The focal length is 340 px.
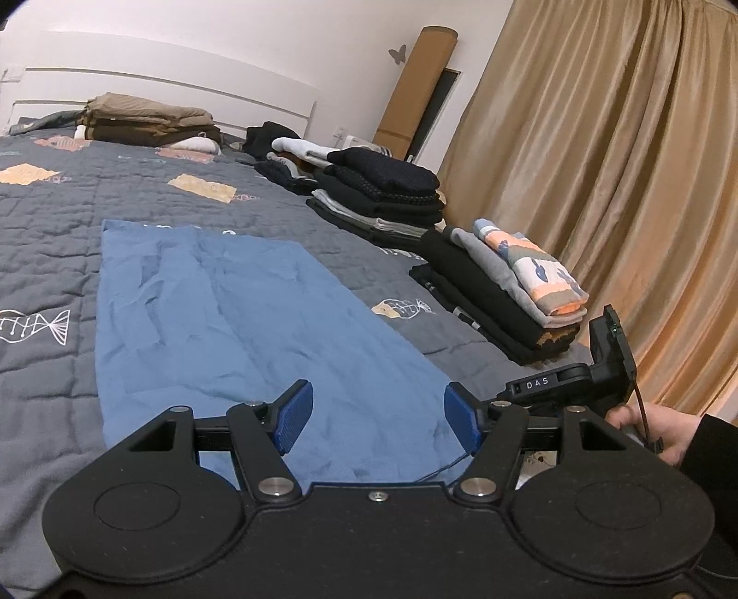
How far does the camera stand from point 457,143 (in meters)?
1.774

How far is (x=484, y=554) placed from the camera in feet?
0.138

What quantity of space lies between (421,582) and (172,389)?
25.0cm

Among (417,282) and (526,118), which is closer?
(417,282)

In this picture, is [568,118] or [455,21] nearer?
[568,118]

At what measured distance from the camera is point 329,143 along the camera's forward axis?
2008mm

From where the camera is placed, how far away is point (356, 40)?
1689 mm

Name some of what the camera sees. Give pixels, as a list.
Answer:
- blue garment (239, 323)

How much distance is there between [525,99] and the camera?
4.691 ft

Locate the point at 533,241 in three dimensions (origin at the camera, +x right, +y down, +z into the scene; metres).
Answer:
(0.721, -0.291, 1.467)

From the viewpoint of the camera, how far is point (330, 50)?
1636 millimetres

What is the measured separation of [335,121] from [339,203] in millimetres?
1330

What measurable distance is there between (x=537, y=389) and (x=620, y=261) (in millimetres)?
1267

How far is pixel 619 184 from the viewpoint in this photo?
44.42 inches

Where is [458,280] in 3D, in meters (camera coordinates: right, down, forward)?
(0.156, -0.045, 0.655)

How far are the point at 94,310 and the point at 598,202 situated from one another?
160.5cm

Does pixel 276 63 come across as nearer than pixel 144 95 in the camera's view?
No

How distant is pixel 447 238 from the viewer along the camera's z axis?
68.9 centimetres
